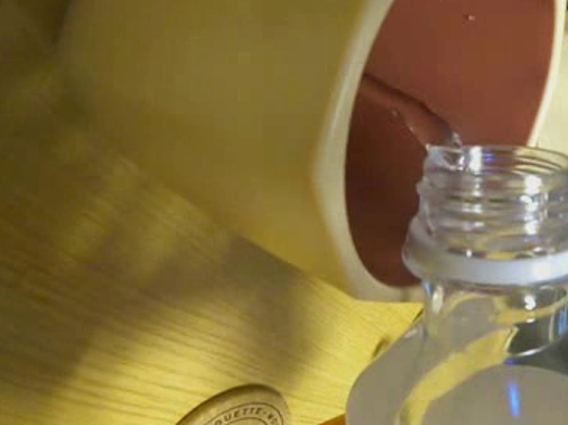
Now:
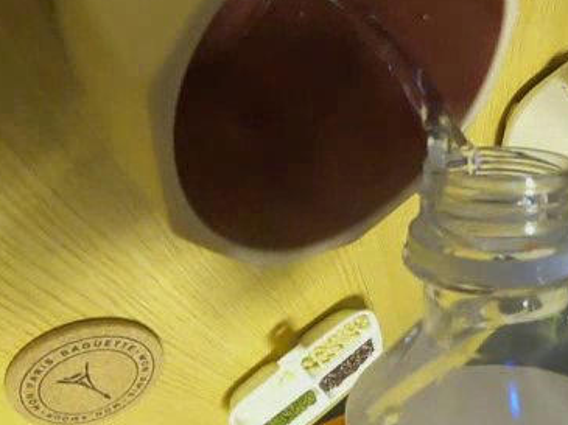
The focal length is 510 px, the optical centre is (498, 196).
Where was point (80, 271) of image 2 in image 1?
[188, 355]
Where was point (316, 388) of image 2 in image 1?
hidden
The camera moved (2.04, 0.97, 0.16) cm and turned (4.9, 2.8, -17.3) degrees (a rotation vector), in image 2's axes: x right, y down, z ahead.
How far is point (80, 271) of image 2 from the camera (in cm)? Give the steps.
Match in image 1: (188, 355)
Lens distortion: too large to triangulate
Depth by eye ≈ 15.2 cm
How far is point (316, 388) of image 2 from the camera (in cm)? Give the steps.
Match in image 1: hidden, so can't triangulate
Depth by eye ≈ 36.9 cm
